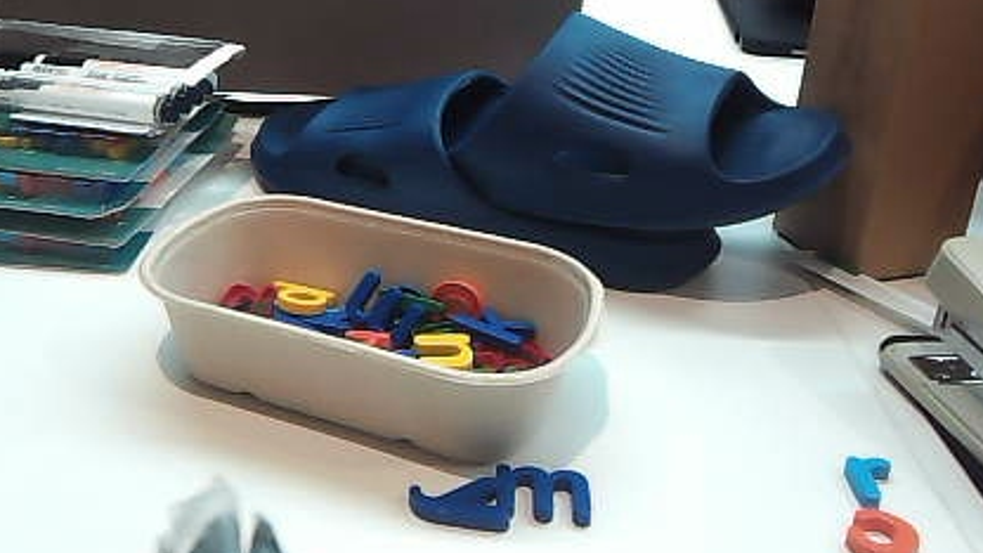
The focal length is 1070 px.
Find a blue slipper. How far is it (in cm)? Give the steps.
Location: (634, 133)
Endpoints: (496, 94), (791, 202)
Size in the image = √((791 - 496)² + (202 - 94)²) = 314 px
Physical size ≈ 14.7 cm
Depth = focal length × physical size / size in the image = 1070 × 14.7 / 314 = 50.1 cm
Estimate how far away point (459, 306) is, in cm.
47.9
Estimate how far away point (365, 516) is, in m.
0.38
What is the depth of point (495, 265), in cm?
48.0
